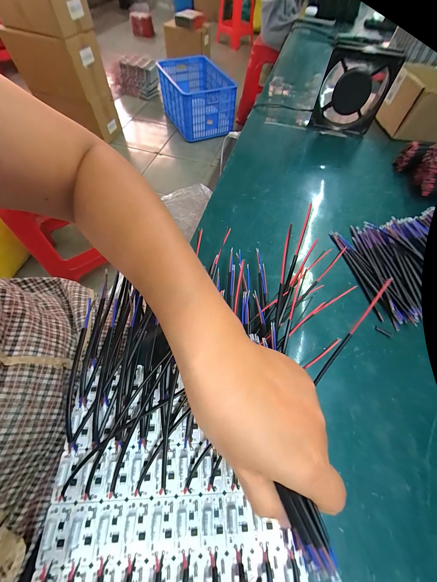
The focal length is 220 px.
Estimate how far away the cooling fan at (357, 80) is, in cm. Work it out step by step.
Opposite edges: (366, 39), (334, 131)
Actual size ≈ 19.7 cm
Apparent size = √((366 - 334)² + (131 - 39)²) = 97 px
Depth = focal length × actual size / apparent size = 220 × 19.7 / 97 = 44.7 cm
